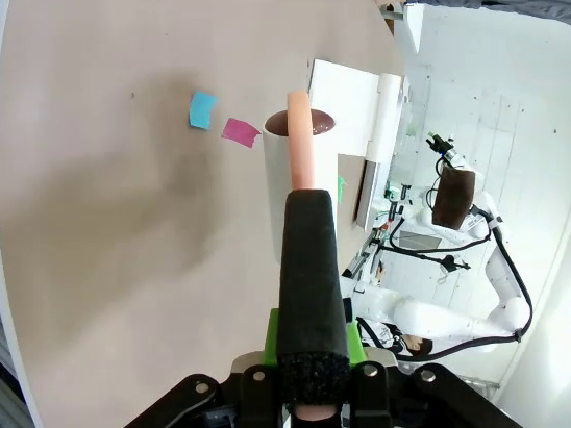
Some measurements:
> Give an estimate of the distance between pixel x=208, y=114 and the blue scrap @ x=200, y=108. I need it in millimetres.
10 millimetres
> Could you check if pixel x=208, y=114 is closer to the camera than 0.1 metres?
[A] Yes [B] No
[B] No
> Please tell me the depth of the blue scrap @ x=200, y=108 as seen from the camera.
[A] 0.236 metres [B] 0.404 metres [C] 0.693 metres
[A] 0.236 metres
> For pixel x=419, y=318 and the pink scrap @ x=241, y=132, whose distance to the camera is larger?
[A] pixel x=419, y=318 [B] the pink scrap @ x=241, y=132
[A] pixel x=419, y=318
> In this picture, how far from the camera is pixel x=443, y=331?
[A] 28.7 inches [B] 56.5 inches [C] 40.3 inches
[C] 40.3 inches
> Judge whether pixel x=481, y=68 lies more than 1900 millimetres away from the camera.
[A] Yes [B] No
[A] Yes
